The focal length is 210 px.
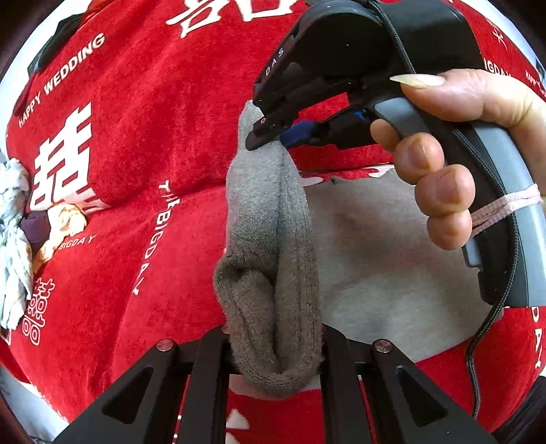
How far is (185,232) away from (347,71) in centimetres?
31.5

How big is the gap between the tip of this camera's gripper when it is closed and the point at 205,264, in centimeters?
16.1

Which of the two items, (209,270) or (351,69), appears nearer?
(351,69)

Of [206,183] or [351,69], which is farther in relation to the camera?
[206,183]

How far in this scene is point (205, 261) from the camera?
0.876ft

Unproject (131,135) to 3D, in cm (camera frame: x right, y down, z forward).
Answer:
(-25.5, -17.5, 28.3)

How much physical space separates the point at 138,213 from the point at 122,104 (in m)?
0.245

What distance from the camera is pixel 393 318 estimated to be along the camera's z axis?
0.553 ft

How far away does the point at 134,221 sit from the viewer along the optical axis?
387mm

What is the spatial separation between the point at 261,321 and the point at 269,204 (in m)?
0.069

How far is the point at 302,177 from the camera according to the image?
1.223 ft

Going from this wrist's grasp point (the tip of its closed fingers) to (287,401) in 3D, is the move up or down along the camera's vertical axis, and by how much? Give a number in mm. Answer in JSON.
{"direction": "down", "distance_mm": 111}

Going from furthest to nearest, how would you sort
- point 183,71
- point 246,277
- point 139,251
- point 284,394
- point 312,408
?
point 139,251 → point 183,71 → point 312,408 → point 246,277 → point 284,394

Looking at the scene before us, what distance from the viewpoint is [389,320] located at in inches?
6.65

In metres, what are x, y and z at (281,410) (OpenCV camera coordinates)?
(0.006, 0.154, 0.135)

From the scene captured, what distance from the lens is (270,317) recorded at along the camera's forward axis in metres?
0.086

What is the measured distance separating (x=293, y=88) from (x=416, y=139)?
77 millimetres

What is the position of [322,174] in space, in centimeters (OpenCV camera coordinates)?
(8.8, -10.8, 37.1)

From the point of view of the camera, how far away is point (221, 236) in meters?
0.297

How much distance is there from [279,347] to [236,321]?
0.021 metres

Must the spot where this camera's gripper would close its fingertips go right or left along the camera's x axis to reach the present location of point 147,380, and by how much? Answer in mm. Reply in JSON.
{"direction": "left", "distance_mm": 44}

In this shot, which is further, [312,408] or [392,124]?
[312,408]

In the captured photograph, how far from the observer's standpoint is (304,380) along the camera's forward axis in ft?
0.202

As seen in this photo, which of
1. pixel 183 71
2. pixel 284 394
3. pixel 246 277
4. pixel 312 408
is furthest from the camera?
pixel 183 71

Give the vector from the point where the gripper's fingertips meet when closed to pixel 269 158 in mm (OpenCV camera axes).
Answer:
(-4, -93, 26)

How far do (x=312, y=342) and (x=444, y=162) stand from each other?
0.089 m

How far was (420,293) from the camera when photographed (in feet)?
0.572
